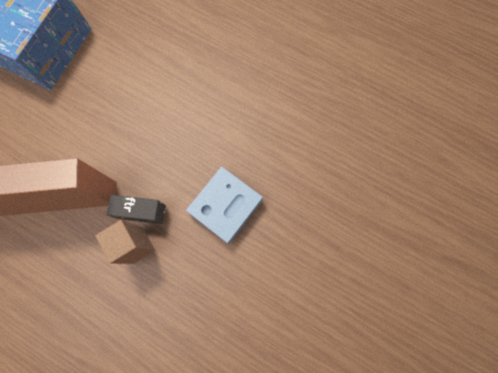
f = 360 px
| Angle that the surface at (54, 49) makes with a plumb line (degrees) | 0 degrees |
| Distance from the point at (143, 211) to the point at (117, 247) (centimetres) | 6 cm |
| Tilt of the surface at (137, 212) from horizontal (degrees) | 2 degrees |
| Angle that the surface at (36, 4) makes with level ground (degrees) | 0 degrees |
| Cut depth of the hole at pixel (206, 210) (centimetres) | 1 cm |
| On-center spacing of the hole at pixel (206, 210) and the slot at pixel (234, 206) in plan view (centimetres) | 4 cm |
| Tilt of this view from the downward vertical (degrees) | 12 degrees |
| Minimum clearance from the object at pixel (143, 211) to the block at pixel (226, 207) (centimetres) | 3 cm |
